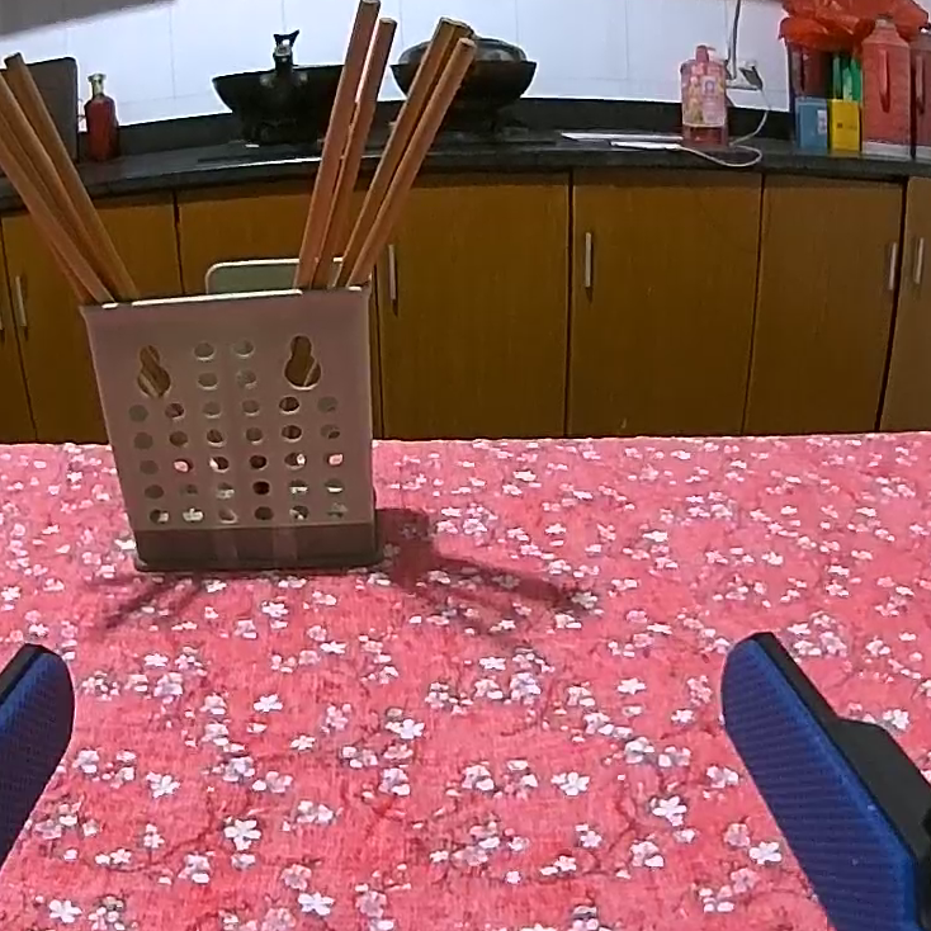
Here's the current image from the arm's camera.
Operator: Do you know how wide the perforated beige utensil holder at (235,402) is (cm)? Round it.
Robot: around 13 centimeters
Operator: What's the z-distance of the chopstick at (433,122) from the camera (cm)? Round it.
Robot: around 29 centimeters
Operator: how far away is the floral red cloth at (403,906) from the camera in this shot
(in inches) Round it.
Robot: around 8 inches
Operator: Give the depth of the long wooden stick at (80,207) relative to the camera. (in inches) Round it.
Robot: around 12 inches
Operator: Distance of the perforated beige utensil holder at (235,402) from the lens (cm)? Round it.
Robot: around 36 centimeters
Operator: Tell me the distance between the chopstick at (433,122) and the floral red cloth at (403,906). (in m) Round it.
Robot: around 0.28 meters
